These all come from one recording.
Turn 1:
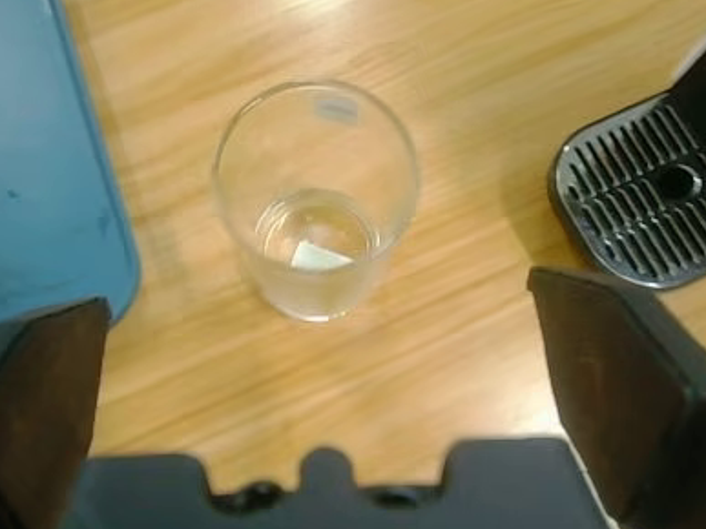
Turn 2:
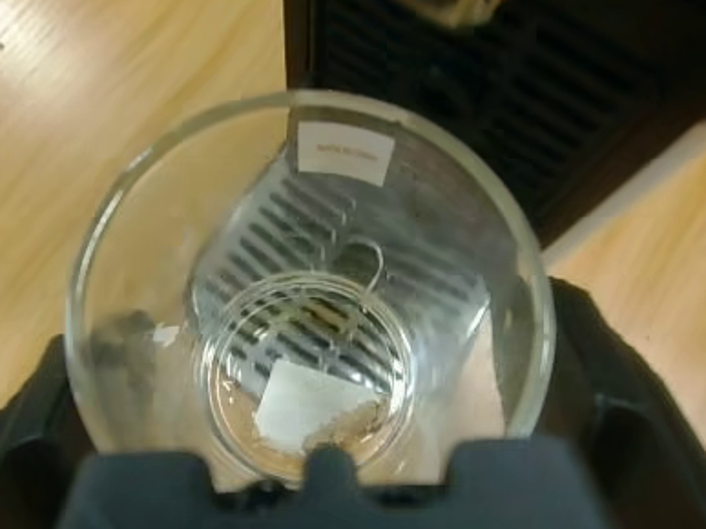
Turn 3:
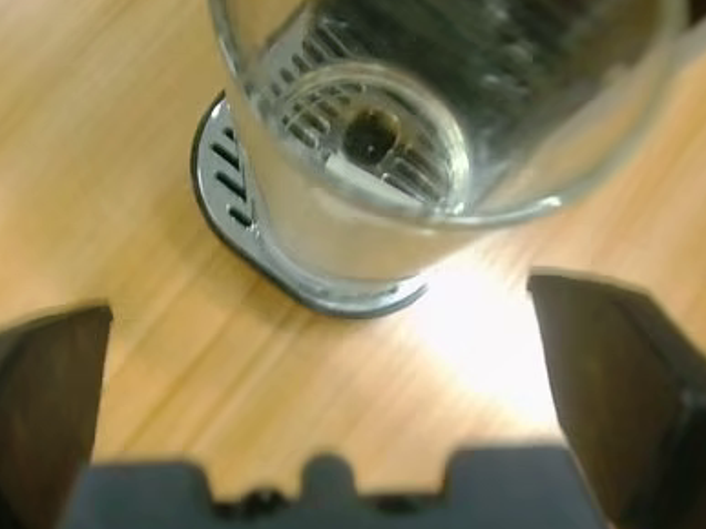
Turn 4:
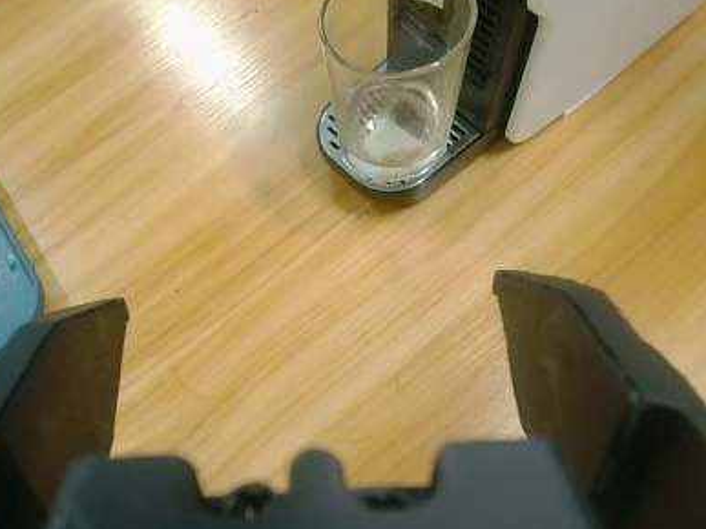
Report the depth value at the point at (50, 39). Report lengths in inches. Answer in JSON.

{"answer_in": 17}

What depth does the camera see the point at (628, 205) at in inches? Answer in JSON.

{"answer_in": 14}

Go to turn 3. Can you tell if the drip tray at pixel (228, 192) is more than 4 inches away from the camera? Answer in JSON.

{"answer": true}

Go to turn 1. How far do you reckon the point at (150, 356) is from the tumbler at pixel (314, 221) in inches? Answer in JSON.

{"answer_in": 4}

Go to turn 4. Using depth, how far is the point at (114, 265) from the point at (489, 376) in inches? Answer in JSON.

{"answer_in": 9}

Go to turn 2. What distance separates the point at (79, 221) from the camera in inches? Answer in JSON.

{"answer_in": 8}

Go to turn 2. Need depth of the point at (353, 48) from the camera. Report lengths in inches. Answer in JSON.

{"answer_in": 5}

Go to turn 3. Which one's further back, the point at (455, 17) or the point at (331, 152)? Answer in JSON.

{"answer": "point at (331, 152)"}

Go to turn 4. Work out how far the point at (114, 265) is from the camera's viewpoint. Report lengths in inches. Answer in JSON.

{"answer_in": 13}

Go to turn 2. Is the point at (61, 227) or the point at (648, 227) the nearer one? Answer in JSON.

{"answer": "point at (61, 227)"}

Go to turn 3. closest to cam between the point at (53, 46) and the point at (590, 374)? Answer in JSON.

{"answer": "point at (590, 374)"}

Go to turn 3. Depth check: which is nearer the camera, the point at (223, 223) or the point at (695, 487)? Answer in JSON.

{"answer": "point at (695, 487)"}

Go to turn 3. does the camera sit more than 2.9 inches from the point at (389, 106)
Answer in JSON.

{"answer": true}

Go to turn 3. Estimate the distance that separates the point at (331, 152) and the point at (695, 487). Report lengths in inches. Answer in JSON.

{"answer_in": 5}

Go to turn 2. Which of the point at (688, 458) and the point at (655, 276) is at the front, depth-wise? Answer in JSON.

{"answer": "point at (688, 458)"}

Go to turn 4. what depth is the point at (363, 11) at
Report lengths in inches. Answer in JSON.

{"answer_in": 12}

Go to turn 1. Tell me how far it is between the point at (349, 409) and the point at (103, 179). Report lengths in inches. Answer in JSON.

{"answer_in": 7}

